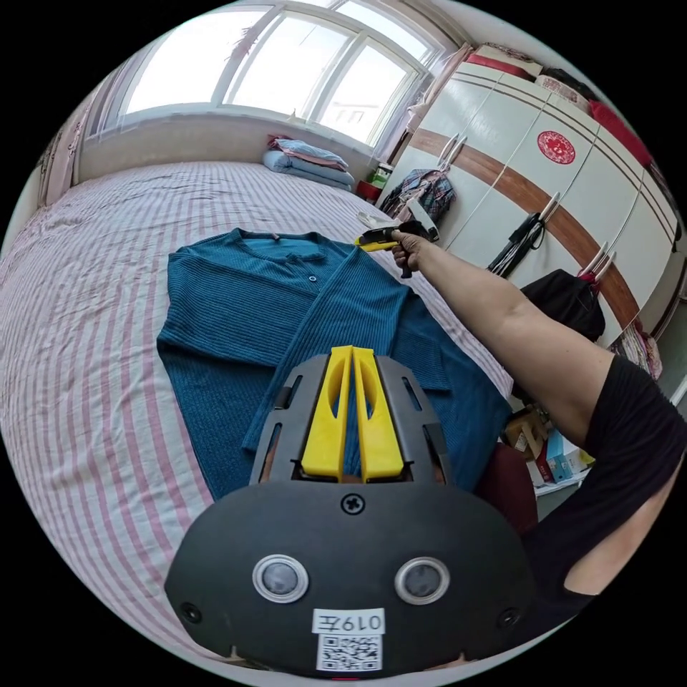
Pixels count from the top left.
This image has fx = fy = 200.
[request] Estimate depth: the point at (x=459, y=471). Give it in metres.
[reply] ~0.316 metres
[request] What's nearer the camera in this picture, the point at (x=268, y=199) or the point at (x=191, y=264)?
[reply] the point at (x=191, y=264)
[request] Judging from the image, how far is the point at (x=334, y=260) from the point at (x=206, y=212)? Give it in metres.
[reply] ~0.538 metres
